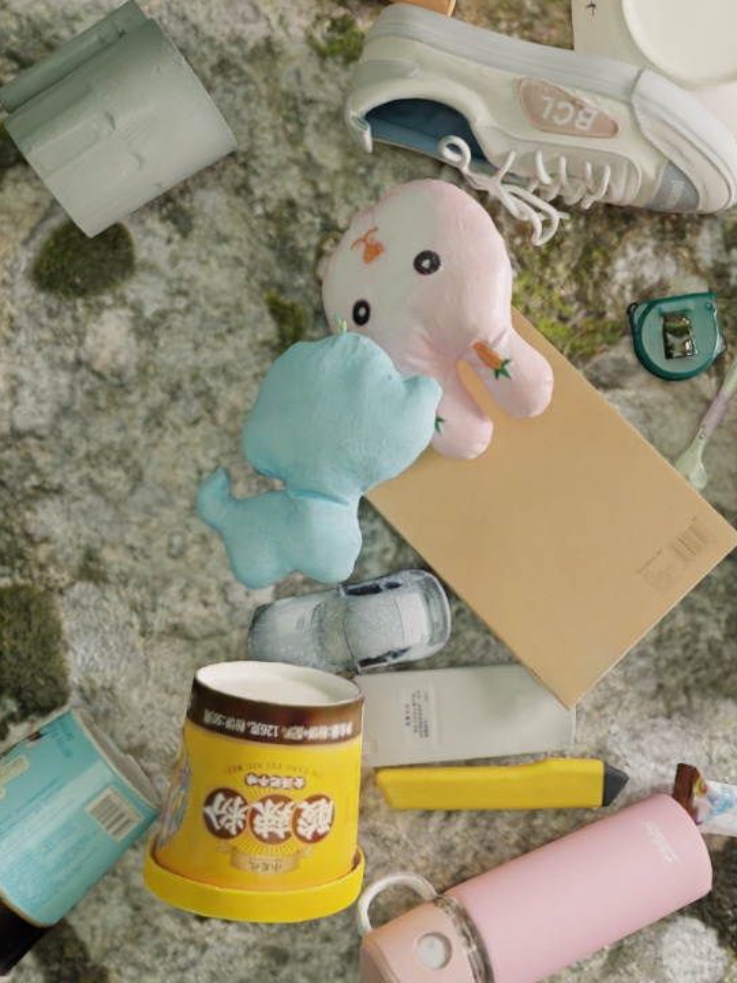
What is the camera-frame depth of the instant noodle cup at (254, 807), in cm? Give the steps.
Edges: (253, 660), (253, 922)
True span parallel to the image plane ≈ 14.4 cm
Apparent span = 922 - 660 = 262 px
Focal length ≈ 1250 px
Depth = focal length * true span / apparent span = 1250 * 14.4 / 262 = 68.7 cm
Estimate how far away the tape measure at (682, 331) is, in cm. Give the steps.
Edges: (633, 346), (721, 330)
True span parallel to the image plane ≈ 5.6 cm
Apparent span = sqrt((721 - 633)^2 + (346 - 330)^2) = 89 px
Depth = focal length * true span / apparent span = 1250 * 5.6 / 89 = 78.7 cm
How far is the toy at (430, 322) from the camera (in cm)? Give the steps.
Edges: (379, 198), (538, 415)
True span parallel to the image plane ≈ 15.8 cm
Apparent span = sqrt((538 - 379)^2 + (415 - 198)^2) = 269 px
Depth = focal length * true span / apparent span = 1250 * 15.8 / 269 = 73.4 cm
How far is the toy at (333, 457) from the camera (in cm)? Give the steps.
Edges: (382, 348), (241, 584)
True span parallel to the image plane ≈ 16.0 cm
Apparent span = sqrt((382 - 241)^2 + (584 - 348)^2) = 275 px
Depth = focal length * true span / apparent span = 1250 * 16.0 / 275 = 72.7 cm
